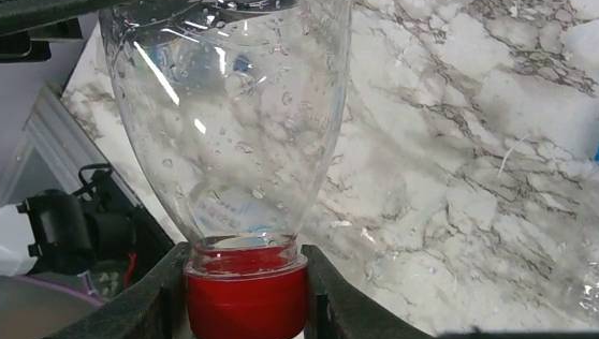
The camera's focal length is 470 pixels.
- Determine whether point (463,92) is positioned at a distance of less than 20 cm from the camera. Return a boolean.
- False
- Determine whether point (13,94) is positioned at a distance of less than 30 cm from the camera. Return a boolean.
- False
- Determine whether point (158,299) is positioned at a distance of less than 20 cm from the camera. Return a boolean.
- True
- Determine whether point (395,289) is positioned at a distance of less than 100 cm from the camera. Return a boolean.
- True
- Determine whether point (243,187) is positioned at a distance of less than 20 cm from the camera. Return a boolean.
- True
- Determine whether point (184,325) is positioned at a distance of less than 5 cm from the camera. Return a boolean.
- False
